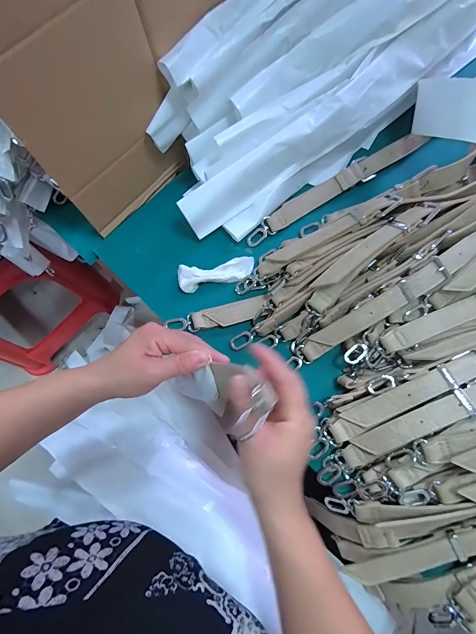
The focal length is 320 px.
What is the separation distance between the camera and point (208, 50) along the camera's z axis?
34.6cm

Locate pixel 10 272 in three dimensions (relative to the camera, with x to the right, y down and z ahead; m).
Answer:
(-0.541, -0.106, 0.771)

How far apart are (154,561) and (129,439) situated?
0.19 meters

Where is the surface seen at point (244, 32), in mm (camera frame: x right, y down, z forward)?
(7, -307, 349)

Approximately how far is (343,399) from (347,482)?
0.290 ft

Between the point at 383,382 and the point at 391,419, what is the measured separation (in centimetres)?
4.0

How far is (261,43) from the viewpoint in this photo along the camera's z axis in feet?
1.18

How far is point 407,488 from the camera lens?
0.32 meters

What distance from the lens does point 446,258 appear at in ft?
1.18

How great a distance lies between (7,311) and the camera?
3.958ft

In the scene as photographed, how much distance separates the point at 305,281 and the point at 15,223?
1.350 ft

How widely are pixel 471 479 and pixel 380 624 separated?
25.8 centimetres

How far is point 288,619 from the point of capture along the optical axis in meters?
0.26

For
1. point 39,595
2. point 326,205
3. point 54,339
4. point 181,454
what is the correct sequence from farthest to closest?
point 54,339 → point 326,205 → point 181,454 → point 39,595

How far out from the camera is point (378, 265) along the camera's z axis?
1.237ft

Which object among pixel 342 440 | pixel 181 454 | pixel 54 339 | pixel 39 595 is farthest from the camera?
pixel 54 339

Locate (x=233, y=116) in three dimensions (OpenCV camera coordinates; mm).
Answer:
(-6, -251, 405)

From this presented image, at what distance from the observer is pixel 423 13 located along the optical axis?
0.40 metres

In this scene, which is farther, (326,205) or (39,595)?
(326,205)

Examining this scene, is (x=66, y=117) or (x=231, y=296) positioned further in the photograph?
(x=231, y=296)

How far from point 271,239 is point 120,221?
0.21 metres

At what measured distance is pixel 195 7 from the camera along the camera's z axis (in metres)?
0.36
